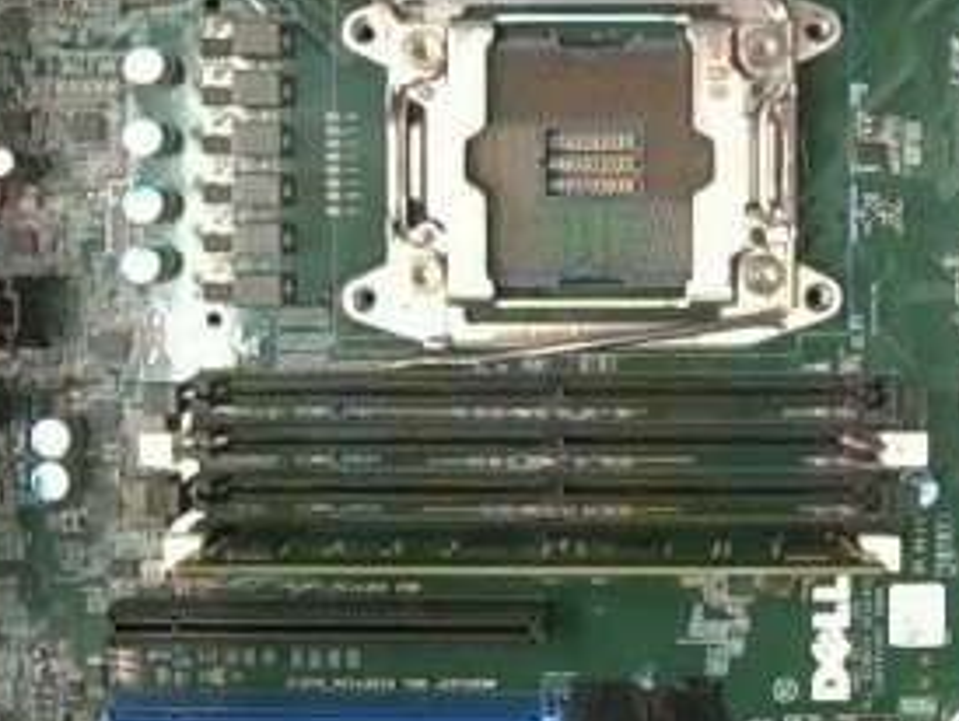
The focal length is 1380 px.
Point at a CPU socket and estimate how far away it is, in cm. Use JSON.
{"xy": [589, 155], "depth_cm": 28.7}
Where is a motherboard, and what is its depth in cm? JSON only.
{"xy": [530, 236], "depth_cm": 28.7}
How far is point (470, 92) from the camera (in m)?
0.285
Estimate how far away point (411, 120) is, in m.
0.287
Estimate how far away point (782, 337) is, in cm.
28.9
